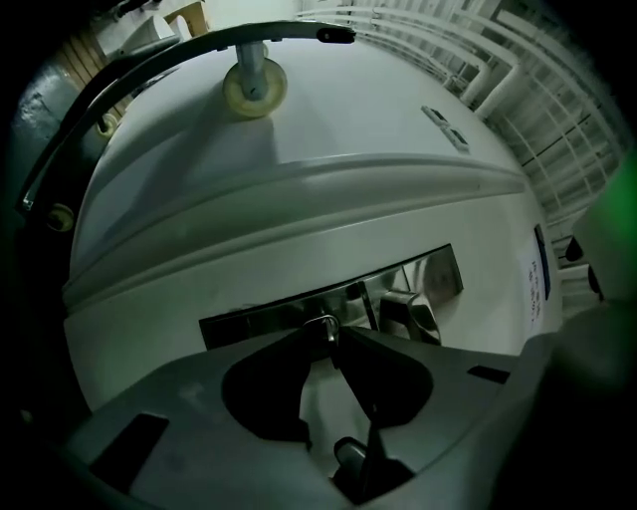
Looking at this photo, is the spot at (321, 328) or the point at (251, 174) farther from where the picture was taken?
point at (251, 174)
Does the spot at (412, 313) or the steel lock plate at (268, 317) sit farther from the camera?
steel lock plate
Depth of the point at (189, 331) from the viewer? Give it in metres. Digits only.
0.129
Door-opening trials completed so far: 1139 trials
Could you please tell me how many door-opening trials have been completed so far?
1139 trials
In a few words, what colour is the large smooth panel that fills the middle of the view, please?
White
What's the camera's distance to the point at (404, 290)? Give it in metres. Digits only.
0.144
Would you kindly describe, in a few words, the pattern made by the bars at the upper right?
A grid of crossing bars
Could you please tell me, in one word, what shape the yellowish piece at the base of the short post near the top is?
Round
